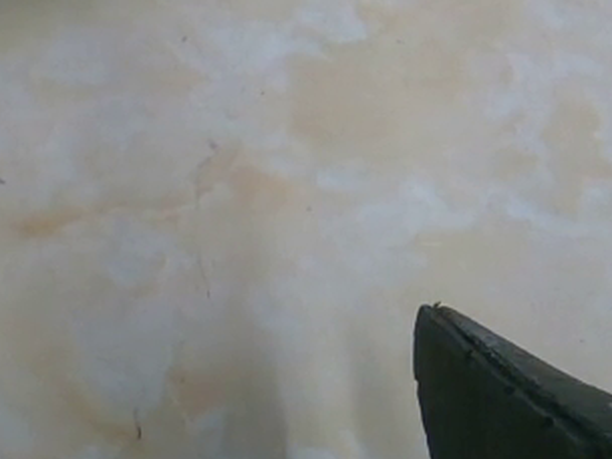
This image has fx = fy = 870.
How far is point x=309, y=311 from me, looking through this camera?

Approx. 8.3 inches.

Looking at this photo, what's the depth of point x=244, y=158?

Approx. 9.0 inches.

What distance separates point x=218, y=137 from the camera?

Approx. 9.1 inches.

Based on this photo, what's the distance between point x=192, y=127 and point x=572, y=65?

Approx. 4.1 inches.

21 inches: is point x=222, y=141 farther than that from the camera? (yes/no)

No.

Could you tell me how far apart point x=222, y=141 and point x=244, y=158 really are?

Approx. 0.3 inches.

